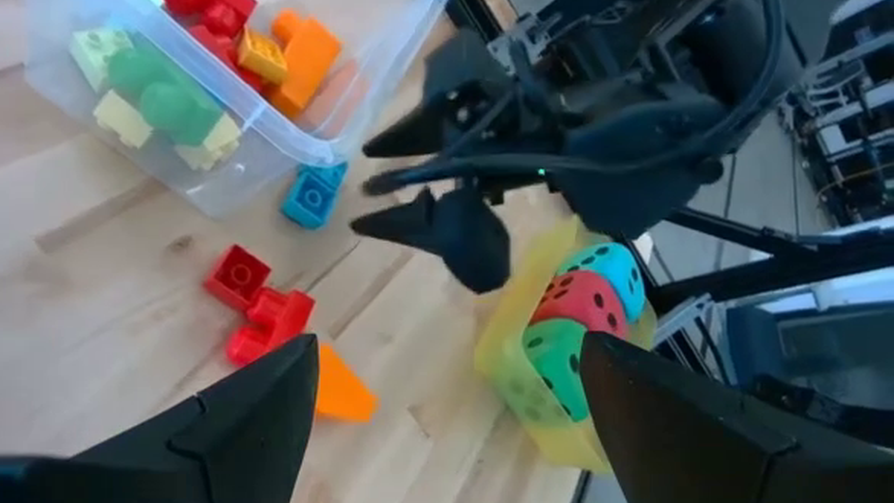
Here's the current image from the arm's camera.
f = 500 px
If tape were laid horizontally from the left edge of the picture, which would it reach only using more tape, the green block at 553,337 or the yellow block at 119,118?
the green block
Would a stick that only spans the distance from the camera to the green block at 553,337 be long enough to touch the yellow block at 119,118 from the camera?
yes
Looking at a transparency of this image from its reverse side, is the yellow block at 119,118 to the left or right?
right
At a constant speed, which of the green block at 553,337 or the yellow block at 119,118 would the camera reach later if heading straight for it?
the green block
